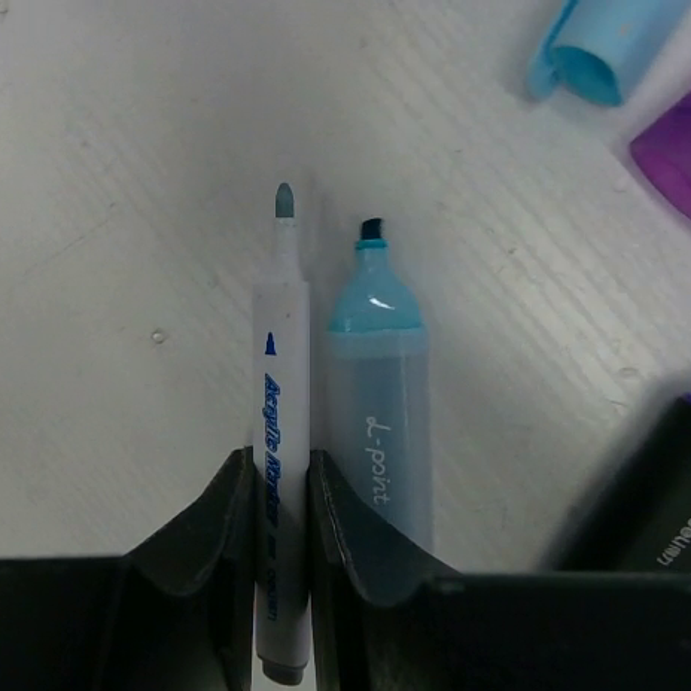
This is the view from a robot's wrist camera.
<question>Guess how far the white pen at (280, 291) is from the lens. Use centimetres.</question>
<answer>~13.1 centimetres.</answer>
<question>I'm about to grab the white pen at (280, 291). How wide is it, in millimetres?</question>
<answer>~12 millimetres.</answer>
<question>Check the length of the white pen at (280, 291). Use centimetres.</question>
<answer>~11.2 centimetres.</answer>
